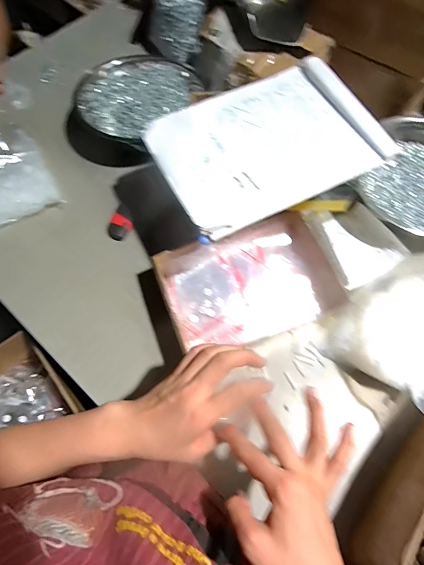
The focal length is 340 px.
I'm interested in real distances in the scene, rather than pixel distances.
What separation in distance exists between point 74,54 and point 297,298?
2.593ft

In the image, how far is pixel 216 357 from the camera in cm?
35.4

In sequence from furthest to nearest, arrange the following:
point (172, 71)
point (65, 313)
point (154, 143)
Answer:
1. point (172, 71)
2. point (65, 313)
3. point (154, 143)

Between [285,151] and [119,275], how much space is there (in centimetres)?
33.3

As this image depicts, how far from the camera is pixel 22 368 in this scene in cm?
67.8

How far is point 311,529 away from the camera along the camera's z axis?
0.287m

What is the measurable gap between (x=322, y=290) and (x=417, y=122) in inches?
13.08

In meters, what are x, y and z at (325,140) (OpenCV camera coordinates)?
(0.161, -0.201, 0.478)

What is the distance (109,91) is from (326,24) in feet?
1.383

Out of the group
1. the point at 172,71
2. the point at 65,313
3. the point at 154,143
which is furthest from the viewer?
the point at 172,71

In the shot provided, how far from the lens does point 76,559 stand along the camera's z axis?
0.240 m

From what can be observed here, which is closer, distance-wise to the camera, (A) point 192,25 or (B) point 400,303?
(B) point 400,303

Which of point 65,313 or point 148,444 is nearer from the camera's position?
point 148,444

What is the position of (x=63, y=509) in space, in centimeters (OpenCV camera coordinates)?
(-12.3, 18.8, 28.0)

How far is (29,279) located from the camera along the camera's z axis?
61.1cm

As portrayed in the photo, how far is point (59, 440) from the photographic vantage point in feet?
1.136

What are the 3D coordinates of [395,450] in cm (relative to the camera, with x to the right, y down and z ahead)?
(25.6, 23.4, 47.0)

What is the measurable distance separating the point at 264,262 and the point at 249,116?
22.3 cm

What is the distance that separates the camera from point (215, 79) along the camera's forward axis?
607 mm

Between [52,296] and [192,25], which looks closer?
[52,296]

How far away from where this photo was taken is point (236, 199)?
1.454 ft

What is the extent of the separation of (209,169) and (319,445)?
35.8 cm

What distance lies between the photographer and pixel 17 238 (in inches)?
24.46
